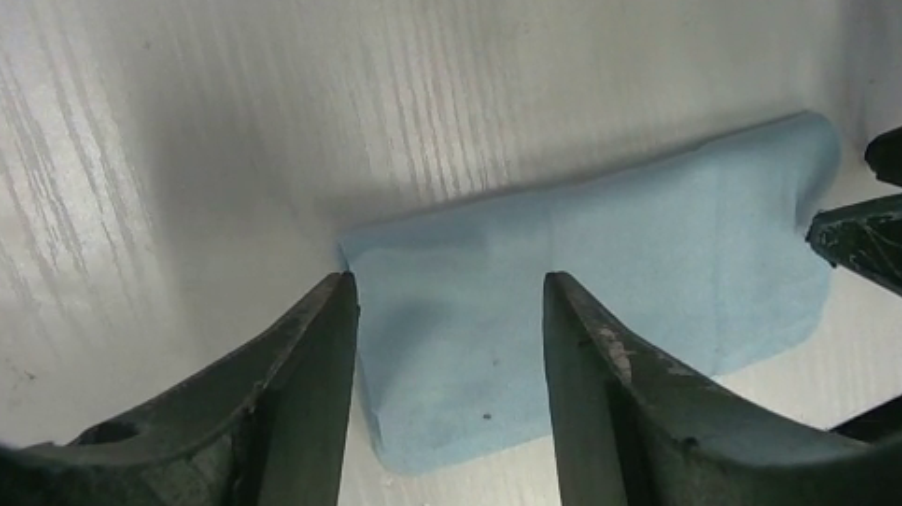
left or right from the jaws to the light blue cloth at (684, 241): right
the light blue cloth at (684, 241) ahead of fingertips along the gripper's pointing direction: 34mm
